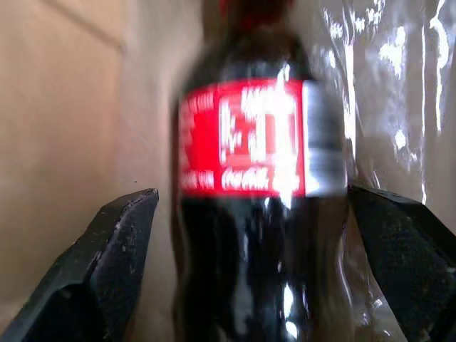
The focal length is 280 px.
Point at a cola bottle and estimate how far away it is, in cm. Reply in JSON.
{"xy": [261, 176], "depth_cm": 7.5}
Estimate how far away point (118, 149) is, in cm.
10.6
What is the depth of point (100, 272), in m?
0.061
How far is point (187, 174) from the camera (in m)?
0.087
